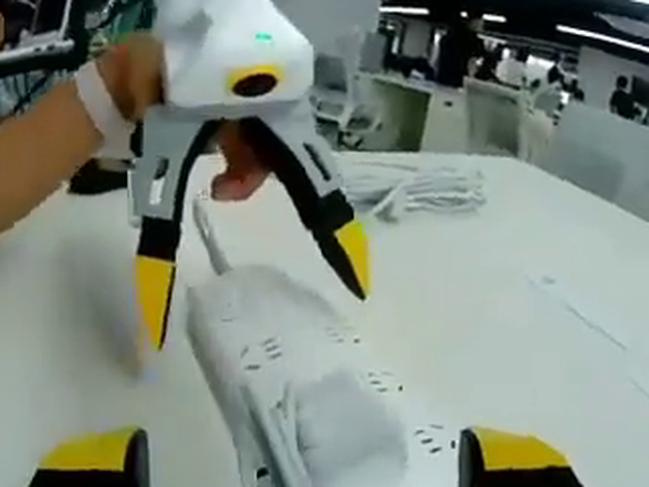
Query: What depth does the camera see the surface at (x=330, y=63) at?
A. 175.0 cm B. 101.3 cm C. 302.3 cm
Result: C. 302.3 cm
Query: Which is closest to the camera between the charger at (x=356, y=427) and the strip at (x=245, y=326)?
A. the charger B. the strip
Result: A. the charger
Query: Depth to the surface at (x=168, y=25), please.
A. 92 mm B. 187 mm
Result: B. 187 mm
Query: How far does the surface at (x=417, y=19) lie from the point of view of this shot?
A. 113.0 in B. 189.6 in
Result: B. 189.6 in
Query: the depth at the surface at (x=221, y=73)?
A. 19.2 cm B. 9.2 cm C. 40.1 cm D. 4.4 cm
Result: A. 19.2 cm
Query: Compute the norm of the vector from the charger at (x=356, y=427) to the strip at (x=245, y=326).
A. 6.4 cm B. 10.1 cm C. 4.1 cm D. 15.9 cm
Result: B. 10.1 cm
